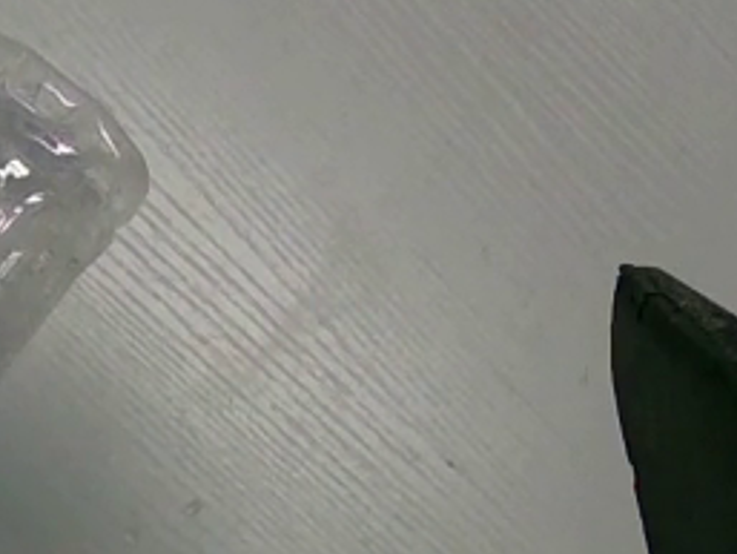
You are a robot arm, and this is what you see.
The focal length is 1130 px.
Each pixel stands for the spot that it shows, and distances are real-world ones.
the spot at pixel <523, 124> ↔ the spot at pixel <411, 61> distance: 41 millimetres
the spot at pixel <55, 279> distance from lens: 293 millimetres
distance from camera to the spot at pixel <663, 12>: 366 millimetres
